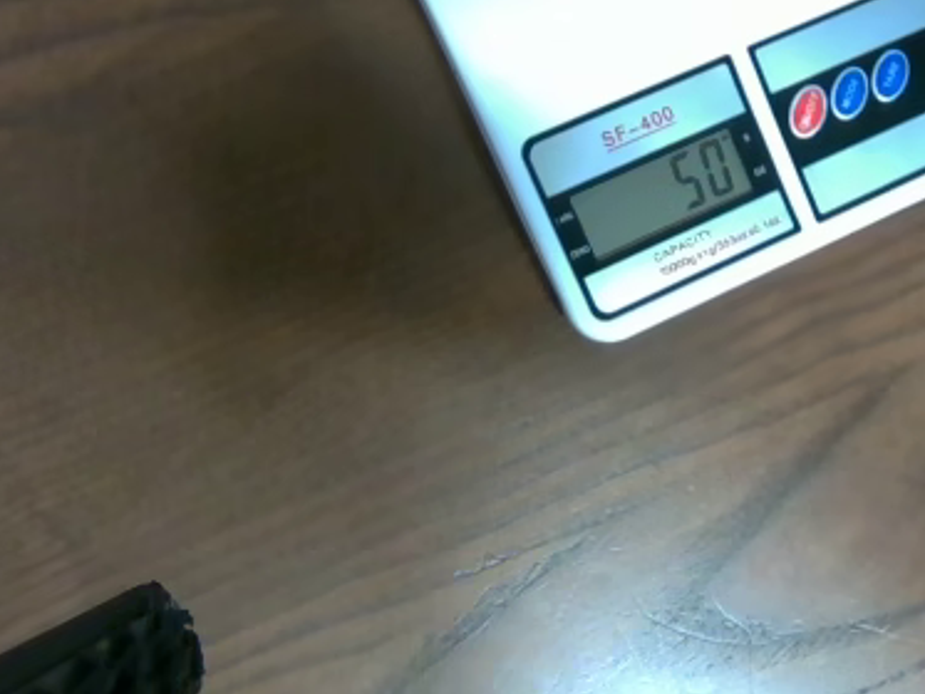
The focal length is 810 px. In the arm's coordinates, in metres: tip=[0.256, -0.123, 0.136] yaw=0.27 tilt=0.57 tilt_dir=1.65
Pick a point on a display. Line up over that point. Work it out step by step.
Display: at (685, 184)
Where the gripper would land: (517, 525)
Error right in the picture ≈ 0.045 m
Error up in the picture ≈ 0.099 m
Picture right, in the arm's axes = (cos(yaw), sin(yaw)) = (cos(0.27), sin(0.27)) = (0.964, 0.267)
Picture up, in the arm's axes = (-sin(yaw), cos(yaw)) = (-0.267, 0.964)
Move = error right × picture right + error up × picture up = 0.045 × (0.964, 0.267) + 0.099 × (-0.267, 0.964) = (0.017, 0.107) m
Target = tip + move = (0.256, -0.123) + (0.017, 0.107) = (0.273, -0.016) m
Distance to move = √(0.017² + 0.107²) = 0.108 m
Lined up to begin with (within 0.02 m)? 0.108 ≥ 0.02, so no
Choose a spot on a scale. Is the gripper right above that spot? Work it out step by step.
Scale: at (725, 68)
Where the gripper would land: (517, 525)
Error right in the picture ≈ 0.055 m
Error up in the picture ≈ 0.132 m
Picture right, in the arm's axes = (cos(yaw), sin(yaw)) = (cos(0.27), sin(0.27)) = (0.964, 0.267)
Picture up, in the arm's axes = (-sin(yaw), cos(yaw)) = (-0.267, 0.964)
Move = error right × picture right + error up × picture up = 0.055 × (0.964, 0.267) + 0.132 × (-0.267, 0.964) = (0.018, 0.142) m
Target = tip + move = (0.256, -0.123) + (0.018, 0.142) = (0.274, 0.019) m
Distance to move = √(0.018² + 0.142²) = 0.143 m
Lined up (within 0.02 m)? 0.143 ≥ 0.02, so no
